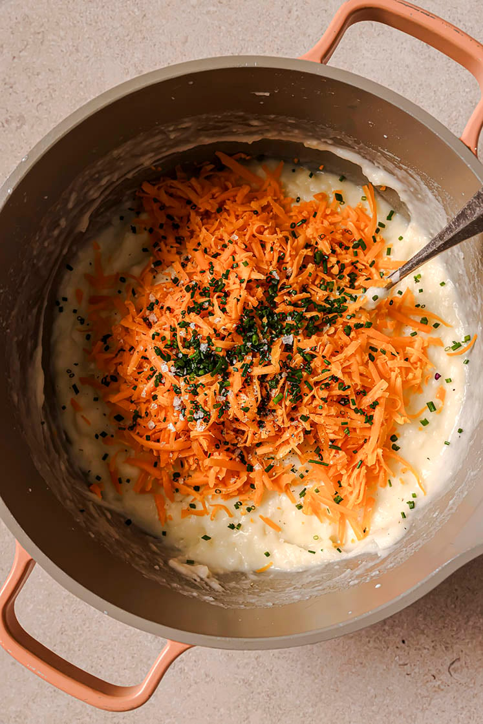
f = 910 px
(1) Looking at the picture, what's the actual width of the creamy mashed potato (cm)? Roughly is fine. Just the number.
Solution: 21
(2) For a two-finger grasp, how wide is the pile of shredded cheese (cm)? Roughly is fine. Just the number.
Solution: 18
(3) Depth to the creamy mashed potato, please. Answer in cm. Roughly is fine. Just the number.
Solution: 46
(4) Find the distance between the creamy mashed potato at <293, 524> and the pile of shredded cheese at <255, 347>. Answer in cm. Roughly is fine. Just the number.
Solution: 9
